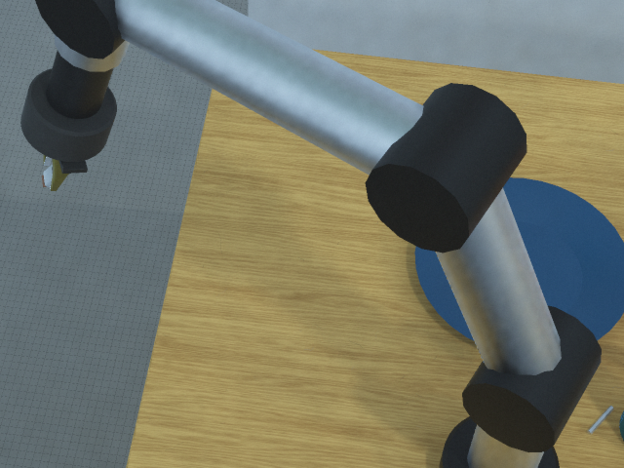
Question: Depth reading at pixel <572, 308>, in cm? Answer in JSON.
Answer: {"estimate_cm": 126}

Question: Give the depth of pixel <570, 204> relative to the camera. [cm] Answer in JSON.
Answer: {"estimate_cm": 132}

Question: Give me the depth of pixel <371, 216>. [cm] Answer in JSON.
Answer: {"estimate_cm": 132}

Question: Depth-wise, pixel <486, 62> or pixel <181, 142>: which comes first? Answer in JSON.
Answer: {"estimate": "pixel <486, 62>"}

